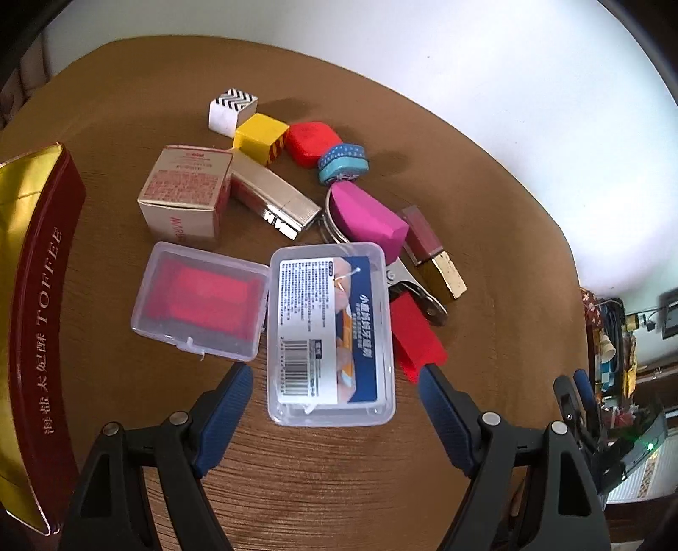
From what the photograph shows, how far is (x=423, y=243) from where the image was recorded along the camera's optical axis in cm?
19.2

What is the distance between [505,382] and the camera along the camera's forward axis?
0.698 feet

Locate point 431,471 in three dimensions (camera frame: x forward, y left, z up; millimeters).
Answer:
(156, -72, -136)

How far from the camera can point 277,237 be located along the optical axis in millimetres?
165

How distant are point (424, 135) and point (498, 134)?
0.17m

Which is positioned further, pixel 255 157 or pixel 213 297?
pixel 255 157

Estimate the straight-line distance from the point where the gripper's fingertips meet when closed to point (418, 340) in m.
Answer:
0.06

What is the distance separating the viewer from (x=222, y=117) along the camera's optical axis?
151 millimetres

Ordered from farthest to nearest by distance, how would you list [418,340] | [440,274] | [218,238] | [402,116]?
[402,116], [440,274], [418,340], [218,238]

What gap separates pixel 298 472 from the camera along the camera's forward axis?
12.6 centimetres

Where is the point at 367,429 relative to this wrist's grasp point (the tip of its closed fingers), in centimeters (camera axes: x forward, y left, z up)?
(1.9, -1.9, -5.2)

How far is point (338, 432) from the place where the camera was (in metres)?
0.14

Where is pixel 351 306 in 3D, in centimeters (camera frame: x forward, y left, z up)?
(11.9, -0.6, -0.6)

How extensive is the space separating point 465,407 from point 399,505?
131 millimetres

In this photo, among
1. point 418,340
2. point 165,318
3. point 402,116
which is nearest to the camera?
point 165,318

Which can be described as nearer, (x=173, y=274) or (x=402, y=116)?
(x=173, y=274)

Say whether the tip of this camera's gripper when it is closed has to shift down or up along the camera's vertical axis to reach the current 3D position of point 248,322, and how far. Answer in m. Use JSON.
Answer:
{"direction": "up", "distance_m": 0.020}

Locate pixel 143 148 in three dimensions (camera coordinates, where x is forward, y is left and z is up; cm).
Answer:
(14.1, 15.5, 11.5)

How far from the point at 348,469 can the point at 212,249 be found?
0.529 feet

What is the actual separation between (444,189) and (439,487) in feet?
0.95

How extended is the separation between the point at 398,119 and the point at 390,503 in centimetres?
39.7

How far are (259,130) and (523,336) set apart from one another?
33.0 centimetres

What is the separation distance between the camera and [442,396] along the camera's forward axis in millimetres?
84

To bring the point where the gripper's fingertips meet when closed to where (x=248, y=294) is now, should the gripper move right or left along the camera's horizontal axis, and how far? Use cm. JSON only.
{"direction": "left", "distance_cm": 4.6}

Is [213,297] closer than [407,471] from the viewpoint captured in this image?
Yes

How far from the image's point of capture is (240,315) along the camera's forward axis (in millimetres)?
129

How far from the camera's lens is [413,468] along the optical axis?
152 mm
